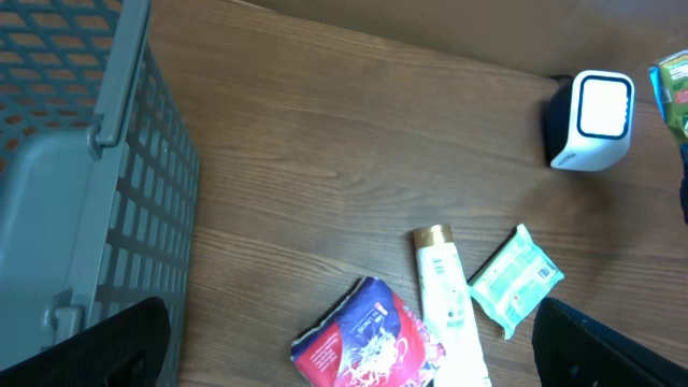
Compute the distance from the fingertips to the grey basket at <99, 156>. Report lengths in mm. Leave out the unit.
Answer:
192
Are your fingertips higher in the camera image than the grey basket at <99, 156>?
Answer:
no
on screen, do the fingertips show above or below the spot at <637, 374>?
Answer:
above
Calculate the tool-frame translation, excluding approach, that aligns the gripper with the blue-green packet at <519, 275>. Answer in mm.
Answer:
right: 226 and down: 221
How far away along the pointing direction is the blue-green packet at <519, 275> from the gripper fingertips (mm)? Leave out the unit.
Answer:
289
